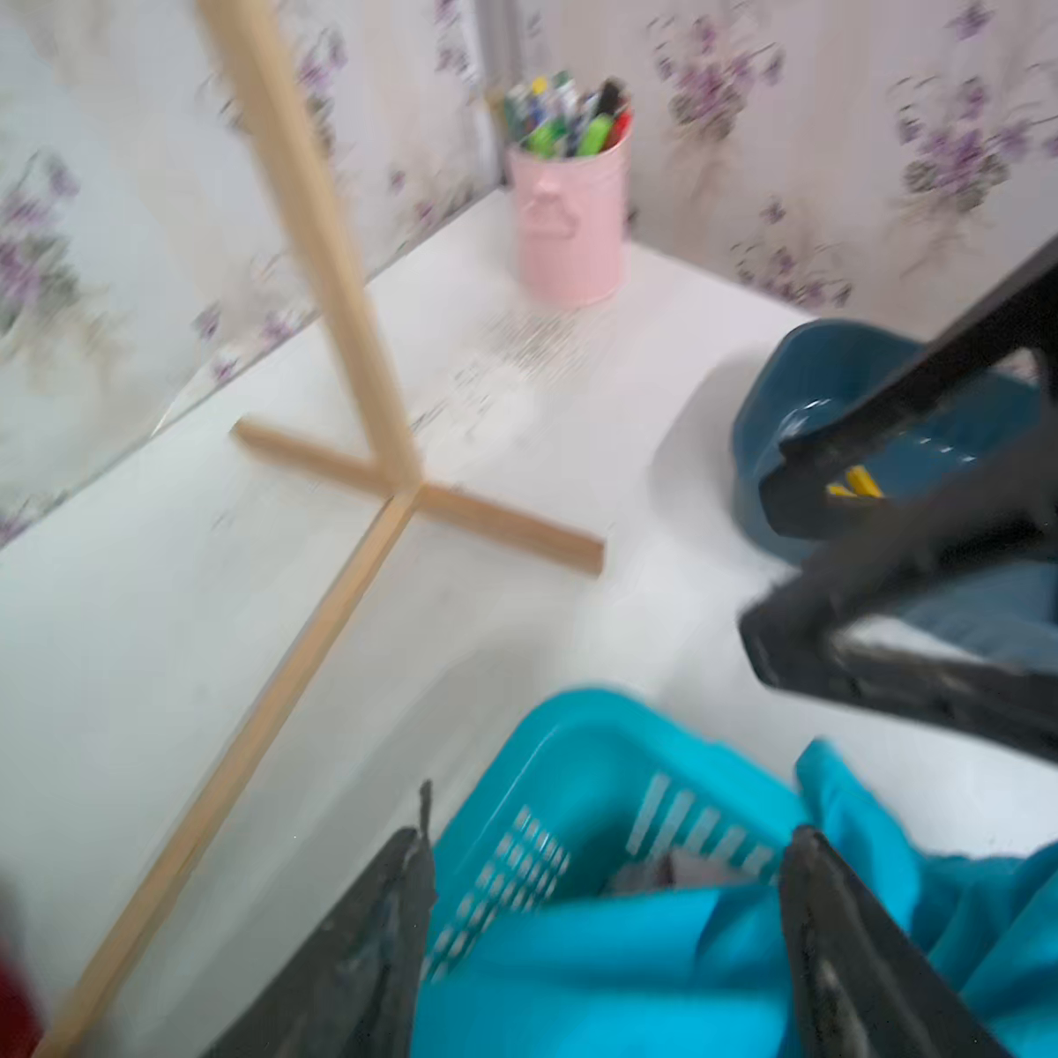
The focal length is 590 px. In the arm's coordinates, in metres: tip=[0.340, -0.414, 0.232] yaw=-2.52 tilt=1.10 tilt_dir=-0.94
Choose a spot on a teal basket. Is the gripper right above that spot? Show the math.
Teal basket: at (602, 787)
Spot straight below the gripper: (615, 922)
Error right in the picture ≈ -0.005 m
Error up in the picture ≈ 0.046 m
Picture right, in the arm's axes = (cos(yaw), sin(yaw)) = (cos(-2.52), sin(-2.52)) = (-0.813, -0.582)
Picture up, in the arm's axes = (-sin(yaw), cos(yaw)) = (0.582, -0.813)
Move = error right × picture right + error up × picture up = -0.005 × (-0.813, -0.582) + 0.046 × (0.582, -0.813) = (0.031, -0.034) m
New position = tip + move = (0.340, -0.414) + (0.031, -0.034) = (0.371, -0.448) m
Length of the move = √(0.031² + (-0.034)²) = 0.046 m
Lined up (within 0.02 m)? 0.046 ≥ 0.02, so no
